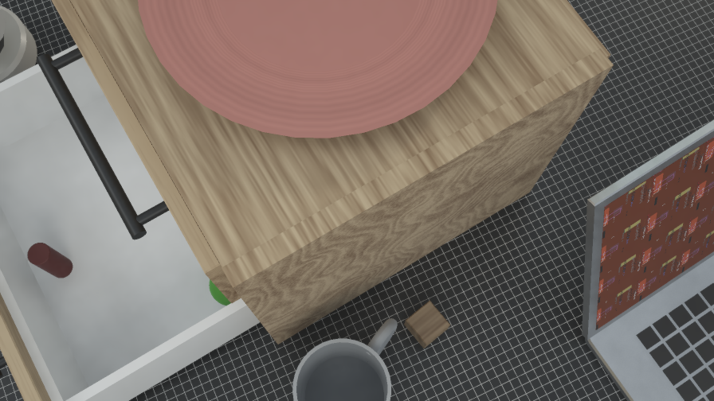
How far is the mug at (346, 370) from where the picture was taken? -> The mug at (346, 370) appears at a camera distance of 70.9 centimetres.
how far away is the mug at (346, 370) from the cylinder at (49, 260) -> The cylinder at (49, 260) and the mug at (346, 370) are 28.2 centimetres apart.
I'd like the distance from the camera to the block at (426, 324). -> The z-distance from the camera to the block at (426, 324) is 69.6 centimetres.
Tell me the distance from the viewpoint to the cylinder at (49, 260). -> The distance from the camera to the cylinder at (49, 260) comes out to 67.5 centimetres.
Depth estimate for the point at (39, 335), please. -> Relative to the camera, the point at (39, 335) sits at a depth of 63.9 centimetres.
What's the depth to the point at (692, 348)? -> The distance from the camera to the point at (692, 348) is 70.5 centimetres.
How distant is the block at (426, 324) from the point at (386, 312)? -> The point at (386, 312) and the block at (426, 324) are 4.8 centimetres apart.
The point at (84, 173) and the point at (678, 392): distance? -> Between the point at (84, 173) and the point at (678, 392), the distance is 59.6 centimetres.
